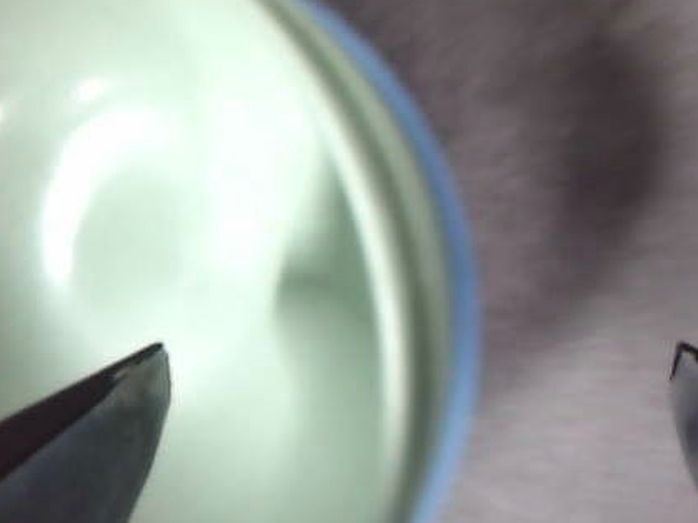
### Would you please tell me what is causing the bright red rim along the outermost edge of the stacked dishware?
The outermost edge of the stacked dishware is actually blue, not red.

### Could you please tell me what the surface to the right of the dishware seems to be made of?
It seems to be covered in a soft fabric, though the blur makes it hard to be certain.

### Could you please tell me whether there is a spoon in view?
No, there is no spoon in view.

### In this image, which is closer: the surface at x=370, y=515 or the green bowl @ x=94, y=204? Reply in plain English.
The surface at x=370, y=515 is closer to the camera.

